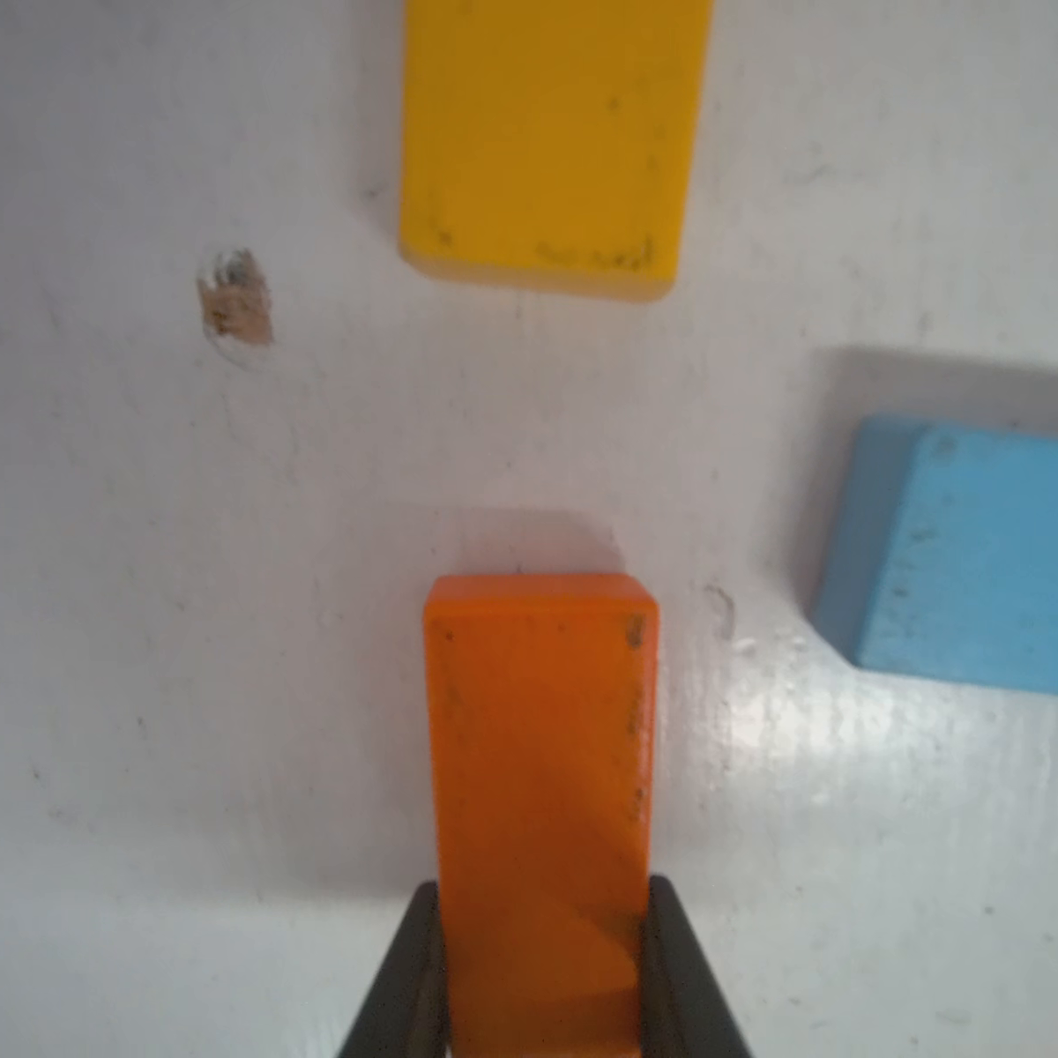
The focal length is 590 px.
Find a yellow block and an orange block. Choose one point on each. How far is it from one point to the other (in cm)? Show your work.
Yellow block: pixel (547, 90), depth ≈ 5.6 cm
Orange block: pixel (529, 868), depth ≈ 7.4 cm
Offset across the image ≈ 7.8 cm
Depth offset = 7.4 - 5.6 = 1.8 cm
Distance = sqrt(offset across the image^2 + depth offset^2) = sqrt(7.8^2 + 1.8^2) = 8.0 cm
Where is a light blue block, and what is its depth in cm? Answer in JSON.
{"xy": [1034, 563], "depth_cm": 6.8}
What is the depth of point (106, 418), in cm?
8.1
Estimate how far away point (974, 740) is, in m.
0.087
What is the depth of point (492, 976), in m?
0.077
